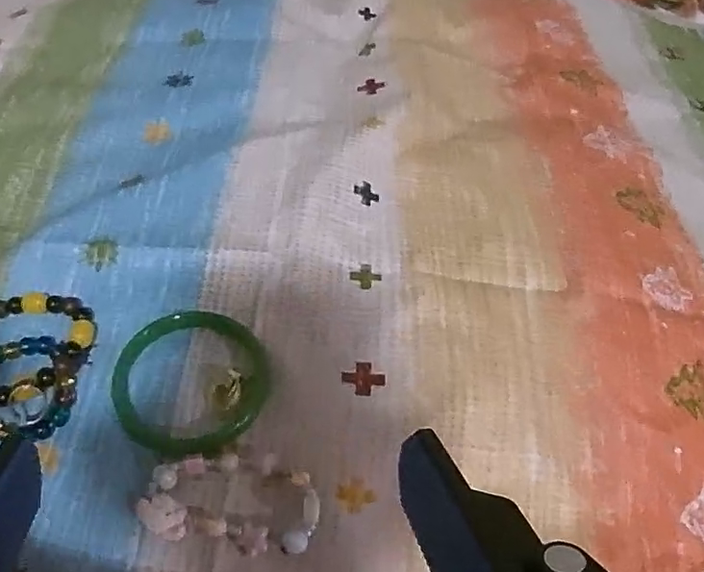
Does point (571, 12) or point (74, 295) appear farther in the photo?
point (571, 12)

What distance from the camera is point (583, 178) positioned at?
0.376 m

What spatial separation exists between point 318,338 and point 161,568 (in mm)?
128

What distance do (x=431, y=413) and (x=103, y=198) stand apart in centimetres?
22.0

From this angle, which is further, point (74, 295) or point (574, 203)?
point (574, 203)

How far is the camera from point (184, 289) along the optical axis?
29.1cm

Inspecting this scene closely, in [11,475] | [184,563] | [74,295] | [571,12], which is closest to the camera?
[11,475]

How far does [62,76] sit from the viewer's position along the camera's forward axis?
401 mm

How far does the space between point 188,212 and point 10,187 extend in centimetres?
12.7

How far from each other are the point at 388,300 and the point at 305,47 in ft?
0.800

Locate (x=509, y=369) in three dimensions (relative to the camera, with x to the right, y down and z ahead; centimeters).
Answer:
(7.8, 4.0, 28.0)

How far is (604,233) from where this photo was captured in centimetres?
34.6

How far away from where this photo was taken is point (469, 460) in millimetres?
250

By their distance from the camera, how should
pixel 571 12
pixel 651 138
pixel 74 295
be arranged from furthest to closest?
1. pixel 571 12
2. pixel 651 138
3. pixel 74 295

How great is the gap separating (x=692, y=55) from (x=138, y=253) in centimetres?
58.7

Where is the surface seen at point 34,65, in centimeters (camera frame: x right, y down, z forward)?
(-25.1, -18.4, 40.8)

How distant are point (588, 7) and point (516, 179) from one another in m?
0.330

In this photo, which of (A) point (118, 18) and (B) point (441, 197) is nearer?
(B) point (441, 197)

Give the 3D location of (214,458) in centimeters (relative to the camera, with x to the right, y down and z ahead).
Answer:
(-5.7, 7.4, 24.0)

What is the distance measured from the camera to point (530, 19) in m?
0.513

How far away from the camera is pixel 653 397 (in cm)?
28.1

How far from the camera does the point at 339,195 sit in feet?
1.092

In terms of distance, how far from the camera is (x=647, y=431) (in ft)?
0.885
